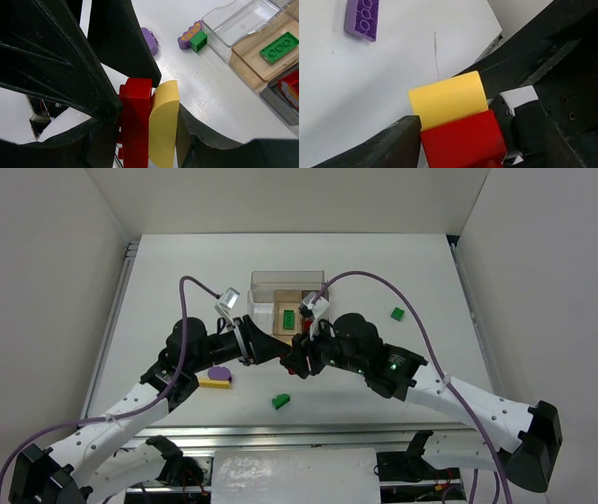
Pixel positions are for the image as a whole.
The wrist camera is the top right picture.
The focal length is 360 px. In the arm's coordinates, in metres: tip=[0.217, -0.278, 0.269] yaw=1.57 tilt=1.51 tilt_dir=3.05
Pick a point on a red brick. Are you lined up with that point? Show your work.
Red brick: at (463, 143)
Where the gripper would land if lowered vertically: (480, 126)
Offset right in the picture ≈ -0.005 m
Offset up in the picture ≈ -0.008 m
Picture right, in the arm's axes = (cos(yaw), sin(yaw)) = (cos(1.57), sin(1.57)) = (0.001, 1.000)
Picture up, in the arm's axes = (-sin(yaw), cos(yaw)) = (-1.000, 0.001)
Move = offset right × picture right + offset up × picture up = -0.005 × (0.001, 1.000) + (-0.008) × (-1.000, 0.001) = (0.008, -0.005) m
Target = tip + move = (0.217, -0.278) + (0.008, -0.005) = (0.225, -0.283) m
Length of the move = √(0.008² + (-0.005)²) = 0.009 m
Lined up (within 0.02 m)? 0.009 < 0.02, so yes
